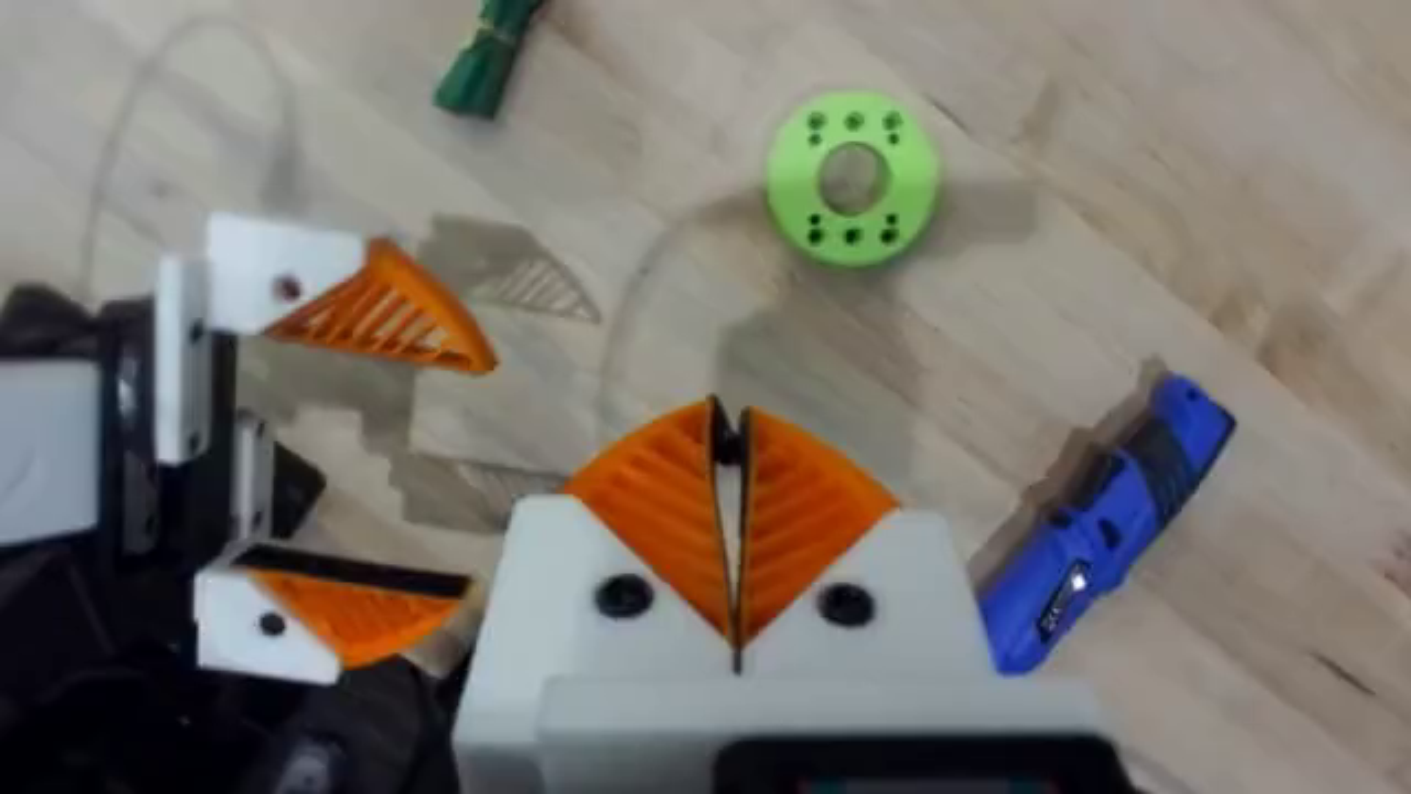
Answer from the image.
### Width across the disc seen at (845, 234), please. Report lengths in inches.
3.5 inches

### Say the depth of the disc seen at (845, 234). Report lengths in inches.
16.8 inches

